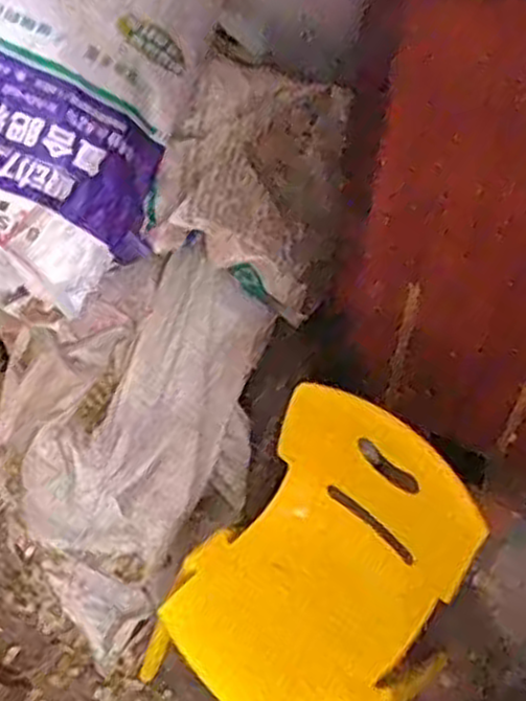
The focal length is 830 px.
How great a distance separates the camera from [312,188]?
1312mm

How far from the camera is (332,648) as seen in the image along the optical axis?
1.073 m

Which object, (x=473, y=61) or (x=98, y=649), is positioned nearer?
(x=473, y=61)

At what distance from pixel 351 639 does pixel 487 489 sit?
0.464 metres

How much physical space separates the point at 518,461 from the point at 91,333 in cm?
74.7

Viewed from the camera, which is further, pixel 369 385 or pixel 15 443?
pixel 369 385

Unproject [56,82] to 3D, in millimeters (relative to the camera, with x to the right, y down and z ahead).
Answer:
(-270, -352, 1054)

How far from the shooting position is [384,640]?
1066 mm

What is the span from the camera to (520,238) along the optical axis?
43.81 inches

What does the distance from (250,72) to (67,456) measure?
66.1cm

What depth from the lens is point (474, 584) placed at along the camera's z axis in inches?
53.54

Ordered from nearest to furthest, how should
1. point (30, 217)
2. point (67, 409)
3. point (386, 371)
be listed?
1. point (30, 217)
2. point (67, 409)
3. point (386, 371)

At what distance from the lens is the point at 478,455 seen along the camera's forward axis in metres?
1.437

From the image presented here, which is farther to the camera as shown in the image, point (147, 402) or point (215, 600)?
point (147, 402)

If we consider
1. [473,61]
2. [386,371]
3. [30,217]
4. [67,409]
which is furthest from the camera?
[386,371]

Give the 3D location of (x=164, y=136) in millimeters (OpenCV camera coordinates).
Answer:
(-143, -311, 1173)

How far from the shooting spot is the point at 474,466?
1447 mm

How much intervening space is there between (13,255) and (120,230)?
0.170m

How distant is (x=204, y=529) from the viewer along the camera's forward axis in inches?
50.82

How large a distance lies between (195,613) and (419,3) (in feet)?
2.571

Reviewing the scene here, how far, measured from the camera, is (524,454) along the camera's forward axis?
142.0 centimetres

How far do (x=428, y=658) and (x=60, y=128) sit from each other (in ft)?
3.178

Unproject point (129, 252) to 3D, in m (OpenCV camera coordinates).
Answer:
(-0.195, -0.144, 1.192)
